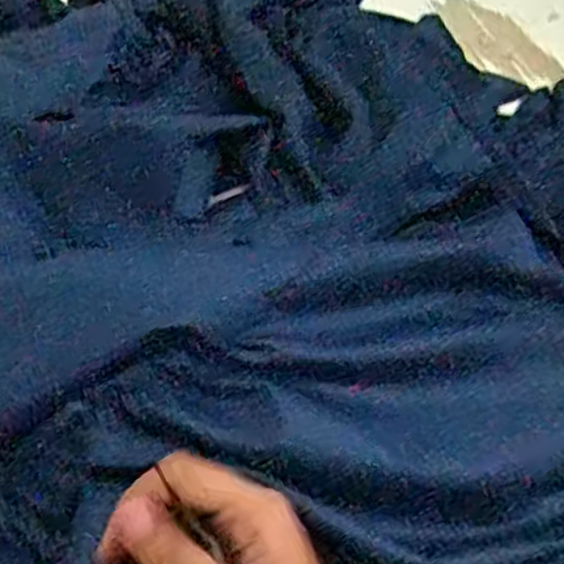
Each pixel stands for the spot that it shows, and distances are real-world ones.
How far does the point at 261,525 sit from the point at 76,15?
0.43 metres

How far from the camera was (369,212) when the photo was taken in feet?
1.55

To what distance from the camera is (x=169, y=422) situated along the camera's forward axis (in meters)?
0.39

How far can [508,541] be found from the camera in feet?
1.35

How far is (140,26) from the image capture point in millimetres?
585

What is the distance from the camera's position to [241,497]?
0.34m

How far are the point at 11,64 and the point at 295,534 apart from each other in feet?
1.27

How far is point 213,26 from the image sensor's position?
1.861 ft

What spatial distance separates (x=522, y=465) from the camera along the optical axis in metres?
0.42

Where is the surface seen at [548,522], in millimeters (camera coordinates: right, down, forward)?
(128, 116, 419)

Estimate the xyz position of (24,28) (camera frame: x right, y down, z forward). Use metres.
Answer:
(-0.191, -0.188, 0.601)

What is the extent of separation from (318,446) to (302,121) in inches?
7.76

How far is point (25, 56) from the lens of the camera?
56.9cm

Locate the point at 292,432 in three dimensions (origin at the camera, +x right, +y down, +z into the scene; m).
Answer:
(0.004, 0.071, 0.399)

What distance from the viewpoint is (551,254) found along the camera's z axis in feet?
1.54
